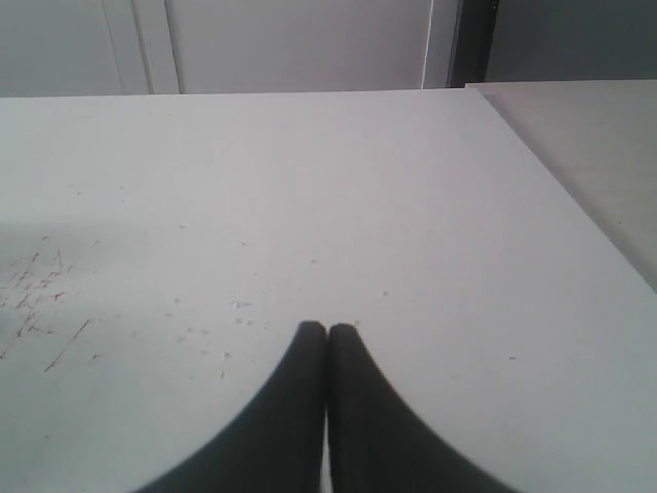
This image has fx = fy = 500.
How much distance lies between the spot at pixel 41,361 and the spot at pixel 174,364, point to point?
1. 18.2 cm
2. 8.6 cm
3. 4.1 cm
2.
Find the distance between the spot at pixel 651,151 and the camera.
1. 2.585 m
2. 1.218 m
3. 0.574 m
3.
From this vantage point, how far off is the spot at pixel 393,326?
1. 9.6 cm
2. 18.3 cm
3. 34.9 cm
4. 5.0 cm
3.
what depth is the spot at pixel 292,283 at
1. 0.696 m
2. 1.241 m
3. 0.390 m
3.
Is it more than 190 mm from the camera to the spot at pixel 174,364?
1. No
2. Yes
2.
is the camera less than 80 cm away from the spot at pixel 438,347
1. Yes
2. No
1.
